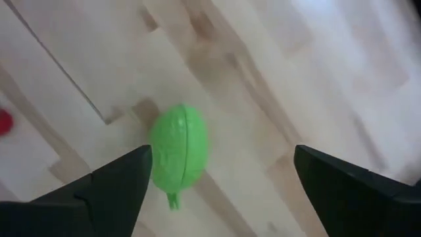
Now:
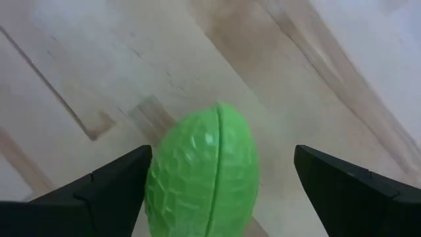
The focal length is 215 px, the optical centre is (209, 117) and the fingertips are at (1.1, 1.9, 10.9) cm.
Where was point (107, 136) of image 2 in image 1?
[117, 122]
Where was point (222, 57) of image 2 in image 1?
[194, 77]
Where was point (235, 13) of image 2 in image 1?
[204, 51]
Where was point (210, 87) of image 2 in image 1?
[185, 94]
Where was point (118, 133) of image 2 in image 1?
[124, 120]
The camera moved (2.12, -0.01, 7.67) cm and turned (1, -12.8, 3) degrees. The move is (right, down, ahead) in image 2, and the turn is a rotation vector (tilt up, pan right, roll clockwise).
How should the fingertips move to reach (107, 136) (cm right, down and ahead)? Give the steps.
Same point in image 1: (117, 122)
Lens distortion: small
Without the rotation = (117, 122) rotated by (-1, 12.8, -3) degrees = (170, 129)
Disparity in x = 170 - 107 = 63 px
Pixels from centre = 170 - 209 = -39 px
Depth = (focal length * move right - pixels from centre * move ahead) / disparity = (215 * 2.12 - (-39) * 7.67) / 63 = (455.8 - (-299.13)) / 63 = 754.93 / 63 = 12.0 cm
Right of the camera = (x - centre x) * depth / focal length = (107 - 209) * 12.0 / 215 = -5.7 cm
Down from the camera = (y - centre y) * depth / focal length = (136 - 117) * 12.0 / 215 = 1.1 cm
From the fingertips = (right, down, depth) - fingertips = (-5.7, 1.1, 12.0) - (1.1, 1.9, 10.9) = (-6.8, -0.8, 1.1) cm
Between the fingers? no
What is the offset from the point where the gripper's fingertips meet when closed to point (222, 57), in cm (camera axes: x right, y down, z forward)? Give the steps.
Same point in image 1: (194, 77)
Lens distortion: small
Without the rotation = (194, 77) rotated by (-1, 12.8, -3) degrees = (240, 80)
Disparity in y = 80 - 57 = 23 px
Pixels from centre = 80 - 117 = -37 px
Depth = (focal length * move down - pixels from centre * move ahead) / disparity = (215 * (-0.01) - (-37) * 7.67) / 23 = (-2.15 - (-283.79)) / 23 = 281.64 / 23 = 12.2 cm
Right of the camera = (x - centre x) * depth / focal length = (222 - 209) * 12.2 / 215 = 0.7 cm
Down from the camera = (y - centre y) * depth / focal length = (57 - 117) * 12.2 / 215 = -3.4 cm
From the fingertips = (right, down, depth) - fingertips = (0.7, -3.4, 12.2) - (1.1, 1.9, 10.9) = (-0.4, -5.3, 1.3) cm
Between the fingers? no
